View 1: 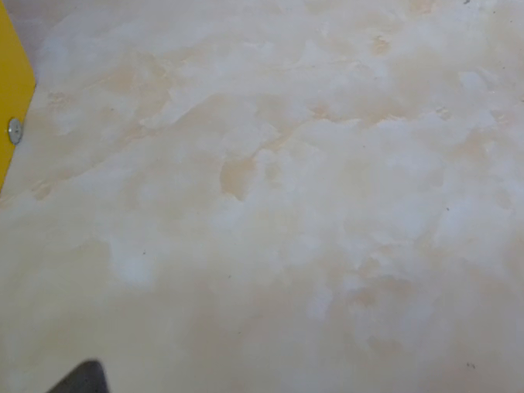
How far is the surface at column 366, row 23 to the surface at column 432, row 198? 12.0 centimetres
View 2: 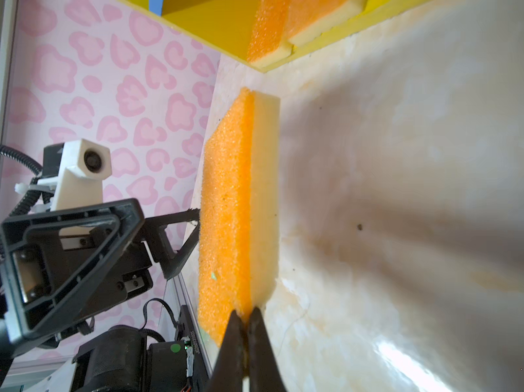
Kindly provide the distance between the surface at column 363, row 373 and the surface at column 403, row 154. 11.7 centimetres
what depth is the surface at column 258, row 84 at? 30.3 centimetres
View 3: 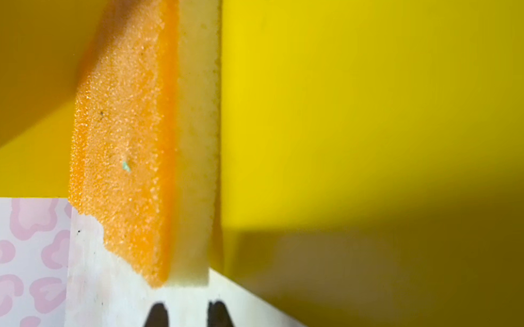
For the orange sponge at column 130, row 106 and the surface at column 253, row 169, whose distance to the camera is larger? the orange sponge at column 130, row 106
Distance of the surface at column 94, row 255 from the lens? 33.7 centimetres
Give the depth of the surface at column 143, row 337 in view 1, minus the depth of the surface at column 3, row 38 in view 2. -15.4 centimetres
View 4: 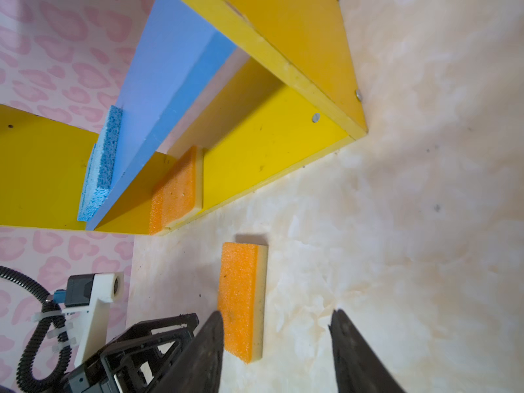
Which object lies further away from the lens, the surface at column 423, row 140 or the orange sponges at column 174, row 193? the orange sponges at column 174, row 193
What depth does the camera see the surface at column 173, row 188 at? 44.1 centimetres
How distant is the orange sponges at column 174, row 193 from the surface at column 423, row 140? 40.3 centimetres
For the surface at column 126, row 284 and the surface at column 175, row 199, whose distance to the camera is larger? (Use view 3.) the surface at column 126, row 284
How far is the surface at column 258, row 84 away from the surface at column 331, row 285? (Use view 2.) 25.5 centimetres
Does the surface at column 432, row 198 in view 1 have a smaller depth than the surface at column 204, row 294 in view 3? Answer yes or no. no
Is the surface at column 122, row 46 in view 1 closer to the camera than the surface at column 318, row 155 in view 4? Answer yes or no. no
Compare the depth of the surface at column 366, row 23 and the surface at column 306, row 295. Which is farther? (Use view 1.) the surface at column 366, row 23
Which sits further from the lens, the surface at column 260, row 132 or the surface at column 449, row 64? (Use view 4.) the surface at column 260, row 132
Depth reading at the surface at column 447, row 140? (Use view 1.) 24.4 centimetres
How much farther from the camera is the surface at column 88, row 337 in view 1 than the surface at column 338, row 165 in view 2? 4.1 centimetres
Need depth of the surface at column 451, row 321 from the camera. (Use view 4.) 12.9 centimetres
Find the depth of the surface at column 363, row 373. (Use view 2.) 12.7 centimetres
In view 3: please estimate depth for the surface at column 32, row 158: 26.1 centimetres
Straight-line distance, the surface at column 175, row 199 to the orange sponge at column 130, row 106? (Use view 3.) 4.9 centimetres
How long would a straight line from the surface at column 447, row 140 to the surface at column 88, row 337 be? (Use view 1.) 16.8 centimetres
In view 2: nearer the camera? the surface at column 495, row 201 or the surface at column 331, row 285 the surface at column 495, row 201
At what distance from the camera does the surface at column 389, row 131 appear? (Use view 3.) 6.6 centimetres
